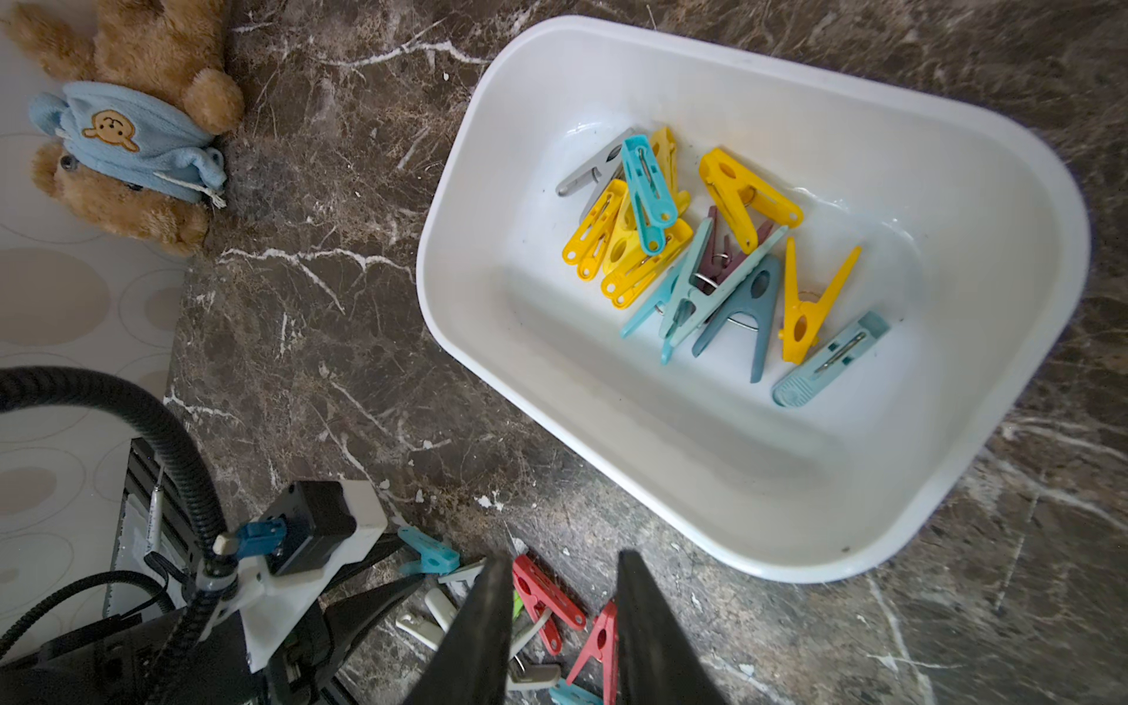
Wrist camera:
What's the biggest dimension of the white storage box @ (x=805, y=490)?
About 24.4 cm.
Estimate, in the real 3D scene, the distance from the red clothespin @ (x=542, y=596) to the white storage box @ (x=805, y=490).
About 16.2 cm.
